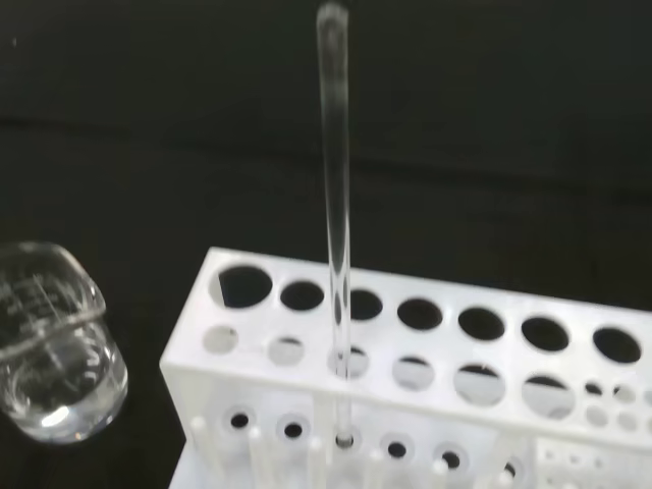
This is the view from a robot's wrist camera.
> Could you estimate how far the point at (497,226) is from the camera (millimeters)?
452 millimeters
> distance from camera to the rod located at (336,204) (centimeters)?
21.3 centimeters
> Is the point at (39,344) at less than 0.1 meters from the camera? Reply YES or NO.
NO
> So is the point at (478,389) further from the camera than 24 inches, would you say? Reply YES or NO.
NO
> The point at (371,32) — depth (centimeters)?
63.5 centimeters
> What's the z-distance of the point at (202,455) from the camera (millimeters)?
296 millimeters
